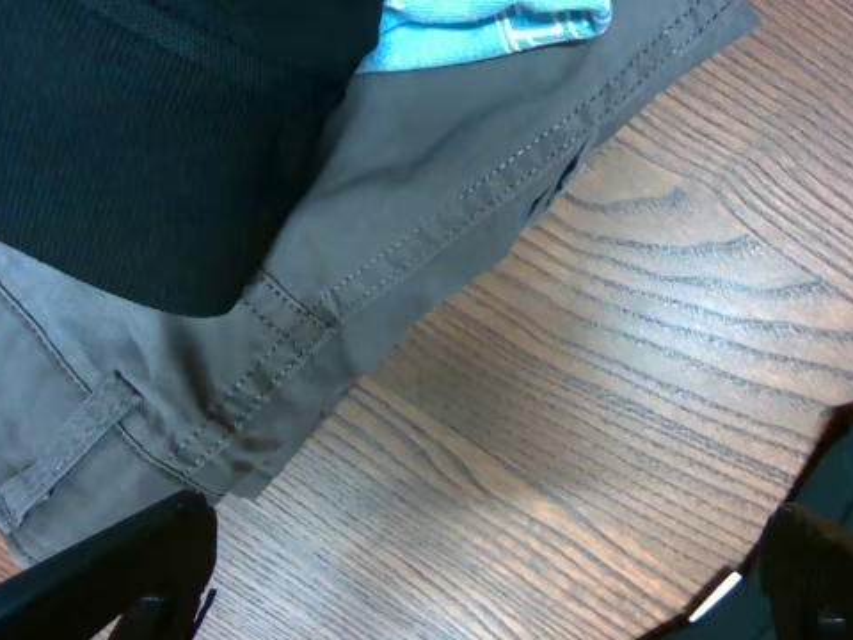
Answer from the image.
(1) Determine whether the grey garment at x=105, y=402 is within 22 cm of the end-effector fingertips. Format: JSON
Solution: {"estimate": true}
